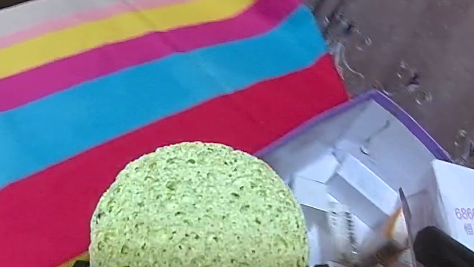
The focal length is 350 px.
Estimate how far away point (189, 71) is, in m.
0.298
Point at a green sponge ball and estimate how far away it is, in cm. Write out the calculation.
Location: (199, 249)
Edges: (90, 240), (307, 255)
Span in the image = √((307 − 90)² + (255 − 240)²) = 218 px
True span ≈ 7.3 cm
Depth = focal length × true span ÷ span in the image = 350 × 7.3 ÷ 218 = 11.7 cm
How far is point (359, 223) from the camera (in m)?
0.379
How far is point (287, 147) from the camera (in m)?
0.284
